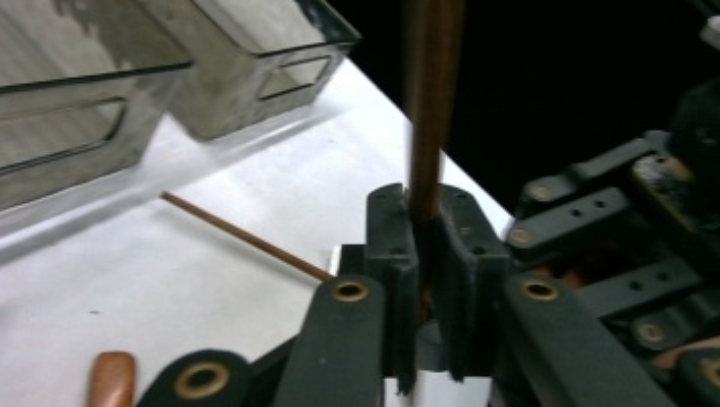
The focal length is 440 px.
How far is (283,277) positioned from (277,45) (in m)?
0.235

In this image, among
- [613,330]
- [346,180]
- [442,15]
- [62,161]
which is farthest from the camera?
[346,180]

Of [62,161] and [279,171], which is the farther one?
[279,171]

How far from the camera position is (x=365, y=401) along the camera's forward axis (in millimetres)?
50

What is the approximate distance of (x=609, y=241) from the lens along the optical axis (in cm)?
15.7

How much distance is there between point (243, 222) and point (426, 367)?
187mm

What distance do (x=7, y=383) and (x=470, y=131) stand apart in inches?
43.21

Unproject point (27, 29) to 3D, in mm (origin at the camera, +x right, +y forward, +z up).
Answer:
(-194, 262, 102)

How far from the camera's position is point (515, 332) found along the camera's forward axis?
6.4 cm

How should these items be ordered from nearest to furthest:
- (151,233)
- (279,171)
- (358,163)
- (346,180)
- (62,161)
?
(62,161), (151,233), (279,171), (346,180), (358,163)

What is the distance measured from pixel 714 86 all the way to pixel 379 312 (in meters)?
0.127

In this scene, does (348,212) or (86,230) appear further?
(348,212)

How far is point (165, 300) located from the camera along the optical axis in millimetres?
218

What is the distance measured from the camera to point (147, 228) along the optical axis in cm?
23.5

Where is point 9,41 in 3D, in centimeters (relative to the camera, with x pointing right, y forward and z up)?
(-19.7, 25.3, 9.1)

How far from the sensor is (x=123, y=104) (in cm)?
19.8

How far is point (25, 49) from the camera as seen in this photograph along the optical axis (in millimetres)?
256

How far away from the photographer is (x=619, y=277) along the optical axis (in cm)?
13.2

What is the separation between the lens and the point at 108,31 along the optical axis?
234 mm

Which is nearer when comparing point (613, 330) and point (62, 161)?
point (613, 330)

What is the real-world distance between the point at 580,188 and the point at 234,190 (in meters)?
0.208

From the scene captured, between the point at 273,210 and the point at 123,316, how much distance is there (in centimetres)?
11.6

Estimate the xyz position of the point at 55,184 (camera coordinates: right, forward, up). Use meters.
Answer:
(-0.141, 0.210, 0.009)
